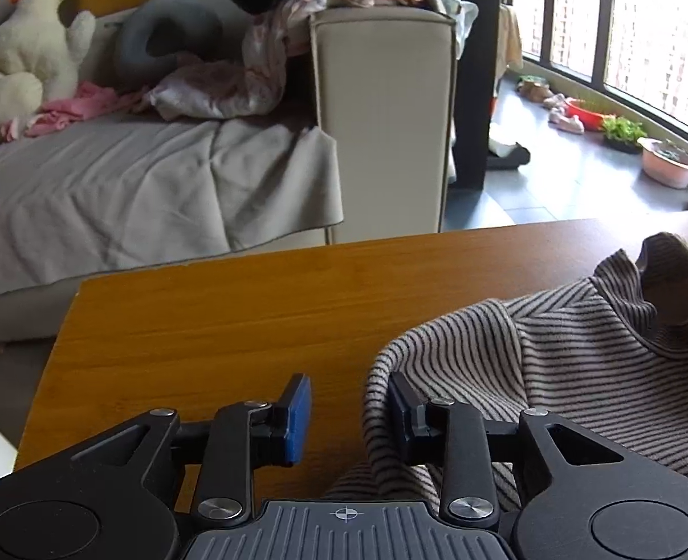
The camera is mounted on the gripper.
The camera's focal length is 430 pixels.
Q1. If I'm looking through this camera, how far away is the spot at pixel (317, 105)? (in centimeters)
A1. 65.9 cm

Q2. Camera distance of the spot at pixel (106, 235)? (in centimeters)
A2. 69.5 cm

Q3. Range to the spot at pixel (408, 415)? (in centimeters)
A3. 10.4 cm

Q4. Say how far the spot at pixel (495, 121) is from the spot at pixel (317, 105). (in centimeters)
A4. 191.7 cm

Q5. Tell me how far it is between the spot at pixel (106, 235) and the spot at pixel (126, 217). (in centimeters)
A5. 6.0 cm

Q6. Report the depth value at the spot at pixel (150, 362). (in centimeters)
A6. 20.9 cm

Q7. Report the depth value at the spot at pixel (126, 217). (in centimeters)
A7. 68.2 cm

